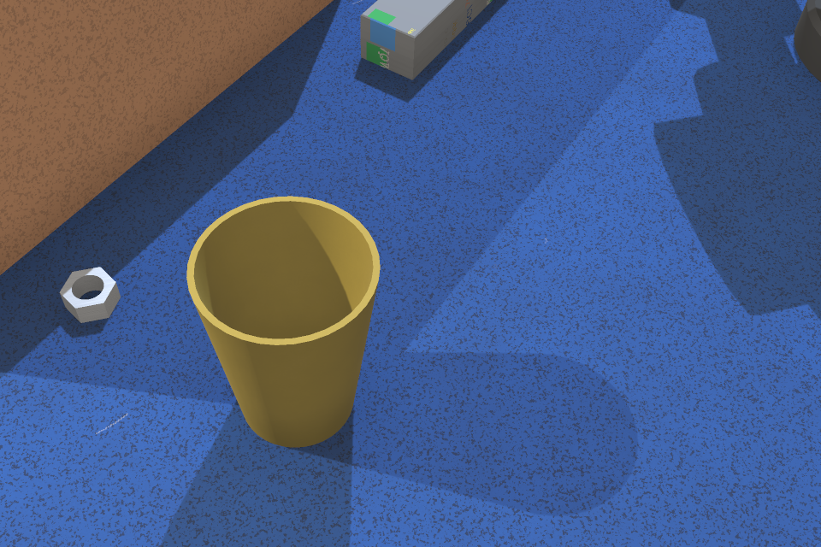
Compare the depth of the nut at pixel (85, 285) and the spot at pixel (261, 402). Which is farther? The nut at pixel (85, 285).
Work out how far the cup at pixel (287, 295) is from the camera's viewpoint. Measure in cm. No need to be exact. 48 centimetres.
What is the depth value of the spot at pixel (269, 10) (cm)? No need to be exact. 65 centimetres.
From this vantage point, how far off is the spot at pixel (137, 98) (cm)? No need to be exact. 57 centimetres.
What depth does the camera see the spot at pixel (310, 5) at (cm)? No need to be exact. 69 centimetres.
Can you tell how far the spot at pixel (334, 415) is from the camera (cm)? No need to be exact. 46 centimetres.
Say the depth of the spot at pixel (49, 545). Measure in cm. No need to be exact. 44 centimetres.
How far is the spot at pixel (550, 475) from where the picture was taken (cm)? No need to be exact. 47 centimetres.
